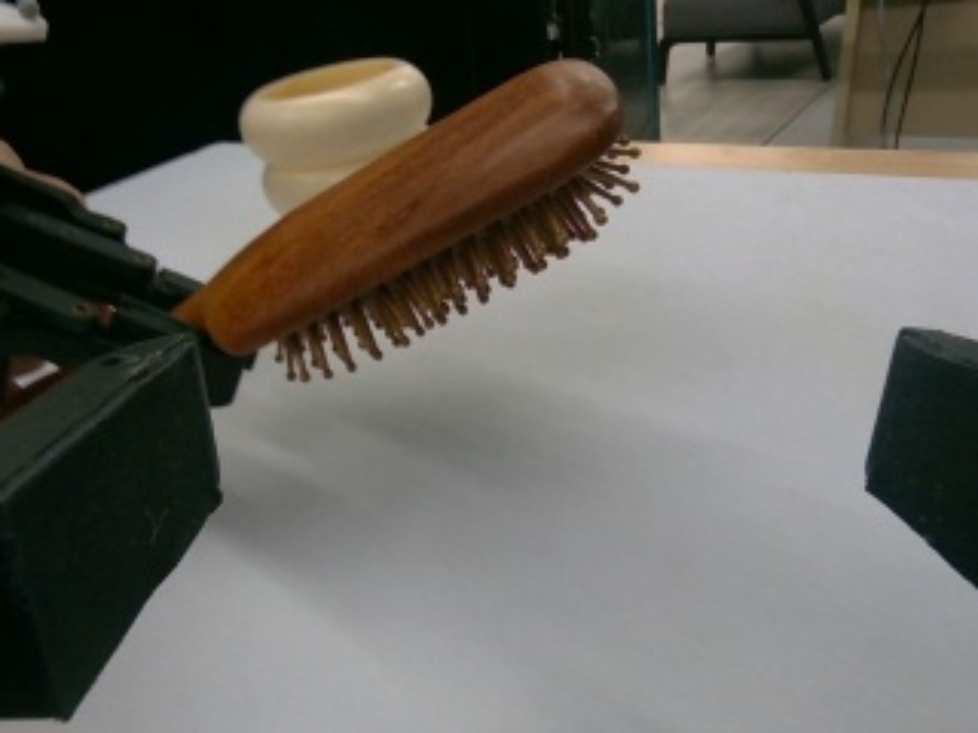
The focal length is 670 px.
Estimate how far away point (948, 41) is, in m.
1.195
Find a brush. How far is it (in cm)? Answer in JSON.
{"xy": [432, 190], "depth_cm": 16.3}
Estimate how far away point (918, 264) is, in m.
0.287
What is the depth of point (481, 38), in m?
1.523
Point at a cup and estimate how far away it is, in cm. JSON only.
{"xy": [340, 114], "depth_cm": 32.0}
